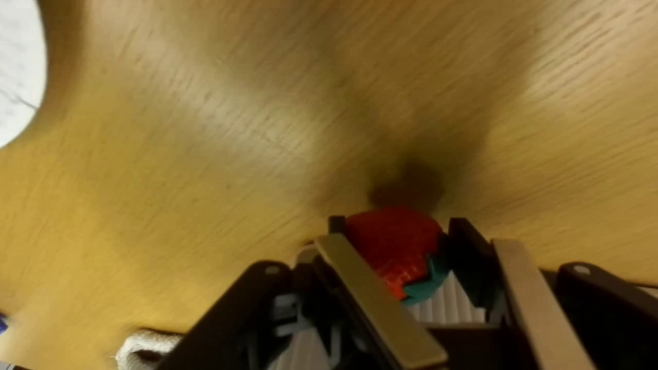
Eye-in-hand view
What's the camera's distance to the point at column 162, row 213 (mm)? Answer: 216mm
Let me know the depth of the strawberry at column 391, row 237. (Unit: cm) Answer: 13.9cm
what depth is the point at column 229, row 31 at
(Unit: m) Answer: 0.132m
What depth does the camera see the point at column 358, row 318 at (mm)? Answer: 90mm
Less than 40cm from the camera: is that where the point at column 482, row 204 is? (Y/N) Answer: Y
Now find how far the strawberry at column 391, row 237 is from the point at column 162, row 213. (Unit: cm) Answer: 14.2cm
